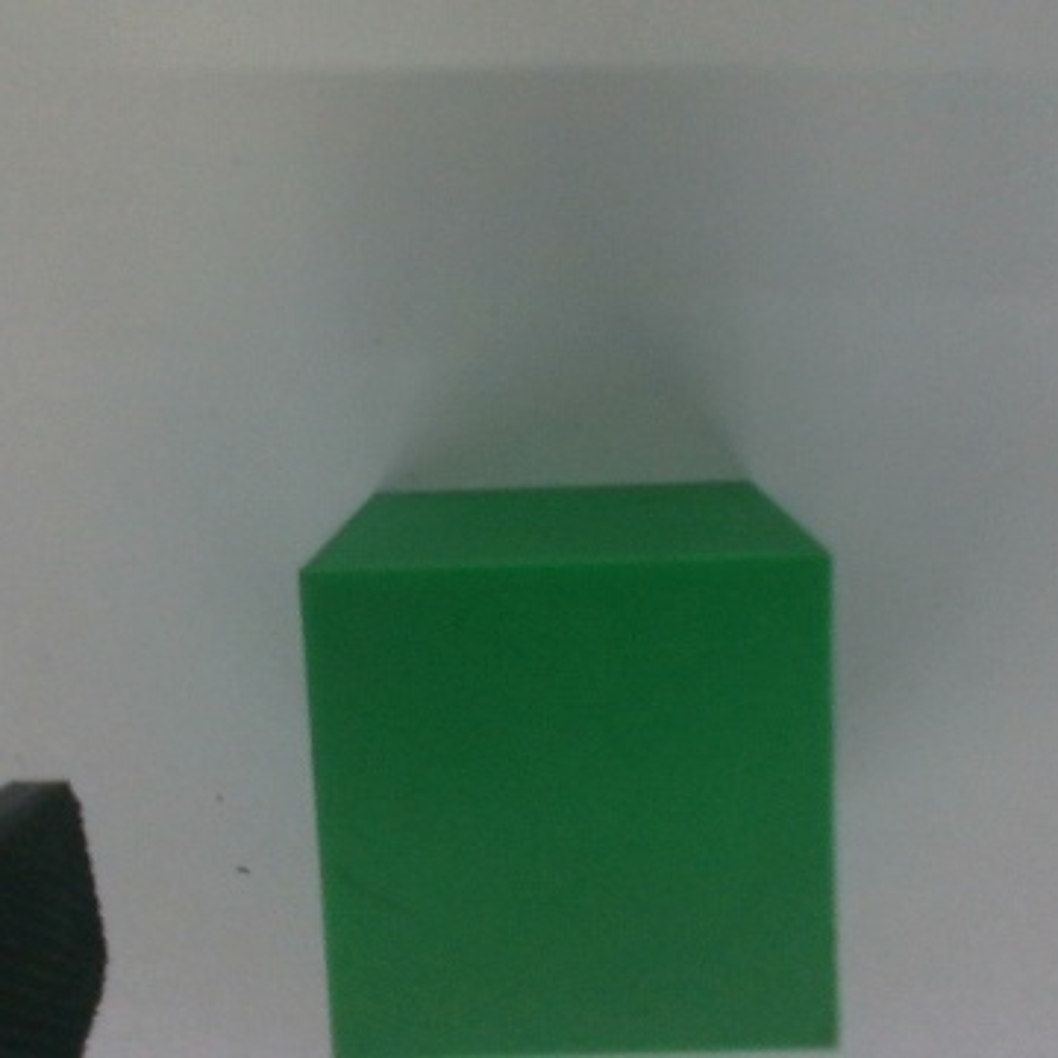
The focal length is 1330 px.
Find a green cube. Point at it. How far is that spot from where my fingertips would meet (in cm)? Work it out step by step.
Where the fingertips would meet: pixel (611, 855), depth ≈ 11.9 cm
Green cube: pixel (571, 633), depth ≈ 13.0 cm
Ahead = object depth − fingertip depth = 13.0 − 11.9 = 1.1 cm
Right of the fingertips ≈ -0.4 cm
Down from the fingertips ≈ -1.9 cm
Straight-line distance = √(ahead² + right² + down²) = √(1.1² + (-0.4)² + (-1.9)²) = 2.2 cm
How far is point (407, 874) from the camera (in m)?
0.134
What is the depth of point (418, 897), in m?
0.135
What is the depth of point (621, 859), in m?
0.134
